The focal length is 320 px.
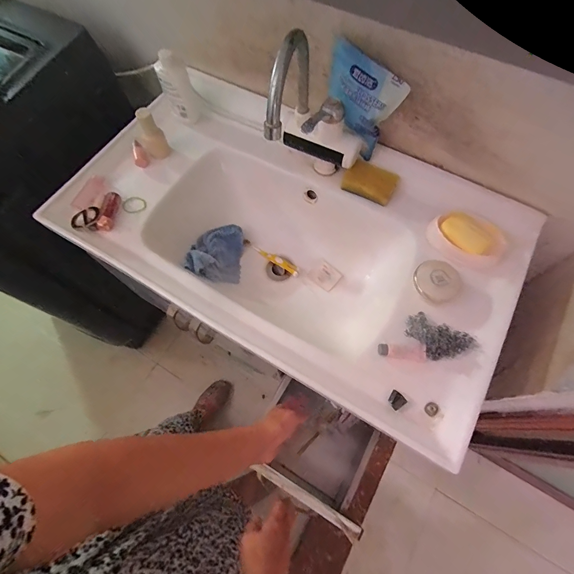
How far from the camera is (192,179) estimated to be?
2.117ft

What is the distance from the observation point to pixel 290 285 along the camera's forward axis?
2.316 feet

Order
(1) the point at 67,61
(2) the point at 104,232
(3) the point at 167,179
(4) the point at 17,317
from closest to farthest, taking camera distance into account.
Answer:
(2) the point at 104,232
(3) the point at 167,179
(1) the point at 67,61
(4) the point at 17,317

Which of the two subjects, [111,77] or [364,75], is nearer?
[364,75]

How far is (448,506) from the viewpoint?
108.8 cm

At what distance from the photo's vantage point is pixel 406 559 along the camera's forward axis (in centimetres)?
103.9

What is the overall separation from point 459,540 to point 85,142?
1.716 m

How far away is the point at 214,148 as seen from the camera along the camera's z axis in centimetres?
62.4

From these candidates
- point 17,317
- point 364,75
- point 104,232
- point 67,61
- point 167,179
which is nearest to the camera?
point 364,75

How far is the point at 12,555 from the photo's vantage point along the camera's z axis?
0.223 metres

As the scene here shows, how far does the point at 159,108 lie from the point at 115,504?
70.8 centimetres

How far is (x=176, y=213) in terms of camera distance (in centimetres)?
65.5

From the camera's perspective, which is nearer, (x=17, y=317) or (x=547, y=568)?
(x=547, y=568)

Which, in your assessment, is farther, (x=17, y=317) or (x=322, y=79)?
(x=17, y=317)

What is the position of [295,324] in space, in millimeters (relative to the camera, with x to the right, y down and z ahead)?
(16, 76, 661)

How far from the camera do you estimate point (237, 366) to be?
132.7 centimetres

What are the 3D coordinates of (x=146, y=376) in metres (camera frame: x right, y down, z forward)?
(-0.597, 0.380, 1.371)

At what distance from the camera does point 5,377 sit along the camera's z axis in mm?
1339

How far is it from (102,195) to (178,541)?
611 millimetres

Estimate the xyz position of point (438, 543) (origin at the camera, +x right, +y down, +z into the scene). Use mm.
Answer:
(495, 839, 1056)

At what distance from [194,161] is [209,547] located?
0.703 meters

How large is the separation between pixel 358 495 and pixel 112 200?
1.135m

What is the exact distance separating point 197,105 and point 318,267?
444mm
